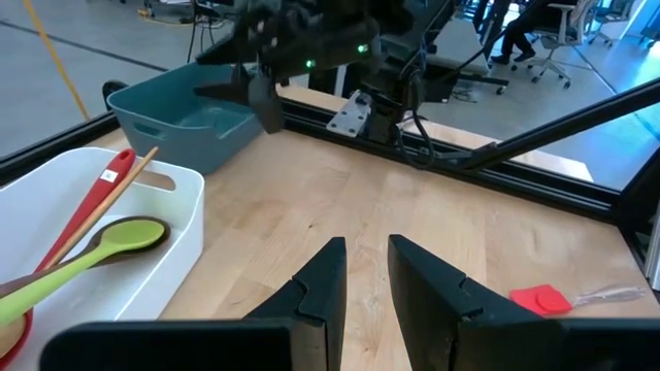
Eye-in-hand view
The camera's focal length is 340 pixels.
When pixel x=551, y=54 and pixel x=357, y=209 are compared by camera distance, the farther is pixel x=551, y=54.
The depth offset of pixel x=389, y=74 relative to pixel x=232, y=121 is -9 cm.
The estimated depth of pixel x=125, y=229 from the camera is 31 cm.
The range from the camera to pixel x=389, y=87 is 46 cm.
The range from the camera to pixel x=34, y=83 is 236 cm.
